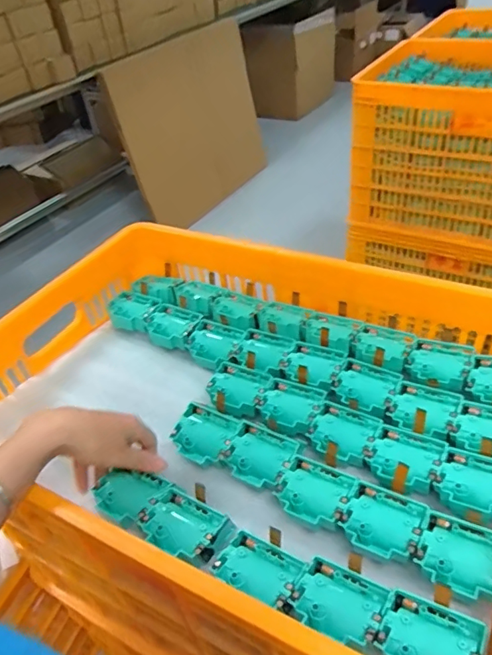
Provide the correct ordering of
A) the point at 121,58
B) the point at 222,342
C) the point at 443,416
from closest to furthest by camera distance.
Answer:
the point at 443,416 < the point at 222,342 < the point at 121,58

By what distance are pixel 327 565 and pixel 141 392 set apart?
348mm

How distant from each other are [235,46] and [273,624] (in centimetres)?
254.3

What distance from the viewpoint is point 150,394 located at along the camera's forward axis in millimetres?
683

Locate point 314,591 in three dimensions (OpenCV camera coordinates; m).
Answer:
(0.059, 0.229, 0.422)

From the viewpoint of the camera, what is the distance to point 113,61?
6.588ft

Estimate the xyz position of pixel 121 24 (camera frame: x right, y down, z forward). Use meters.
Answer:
(-0.468, -1.137, 1.953)

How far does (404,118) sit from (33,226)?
2.04 m

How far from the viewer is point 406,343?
2.177ft

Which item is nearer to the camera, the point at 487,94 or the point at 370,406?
the point at 370,406

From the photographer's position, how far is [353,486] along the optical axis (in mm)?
509

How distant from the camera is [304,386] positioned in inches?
24.95

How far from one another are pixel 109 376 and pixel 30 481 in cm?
26.4

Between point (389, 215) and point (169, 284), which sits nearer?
point (169, 284)

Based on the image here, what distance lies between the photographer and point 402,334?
0.69 metres

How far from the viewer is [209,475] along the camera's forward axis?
1.926 ft

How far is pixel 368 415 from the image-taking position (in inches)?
23.13

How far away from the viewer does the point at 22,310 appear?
2.217 ft

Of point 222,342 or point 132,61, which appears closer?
point 222,342

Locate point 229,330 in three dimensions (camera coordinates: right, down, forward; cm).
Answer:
(-2.4, 0.6, 73.1)

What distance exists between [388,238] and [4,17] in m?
1.36

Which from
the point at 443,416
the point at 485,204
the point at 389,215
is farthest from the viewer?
the point at 389,215

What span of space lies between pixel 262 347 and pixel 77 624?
0.70 meters
